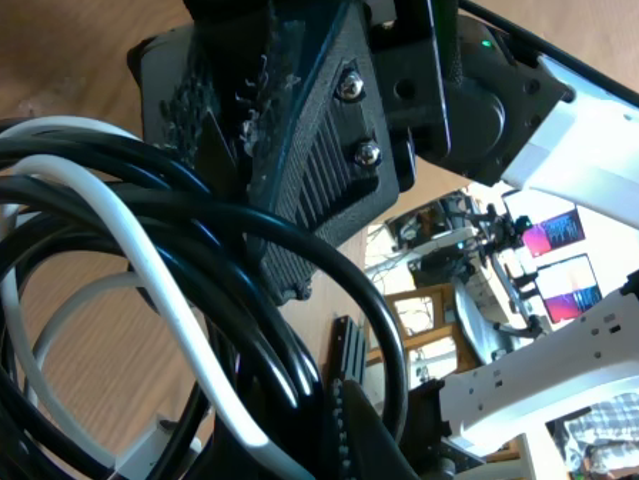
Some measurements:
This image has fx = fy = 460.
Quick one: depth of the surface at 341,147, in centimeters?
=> 12.8 centimeters
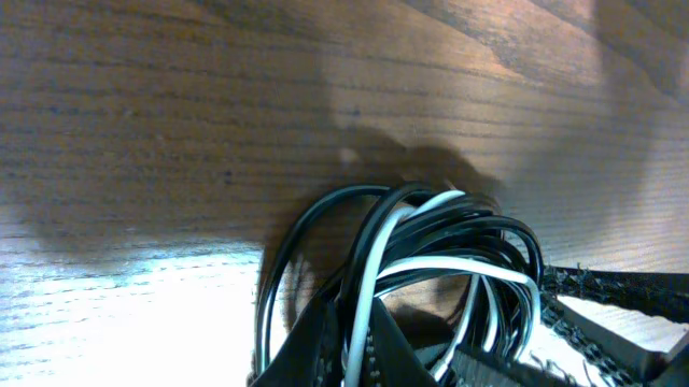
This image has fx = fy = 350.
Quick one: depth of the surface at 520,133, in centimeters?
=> 12.8 centimeters
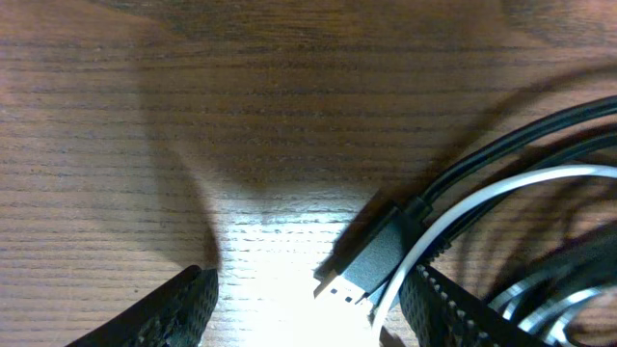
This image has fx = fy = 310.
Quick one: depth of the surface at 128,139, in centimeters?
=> 8.4 centimeters
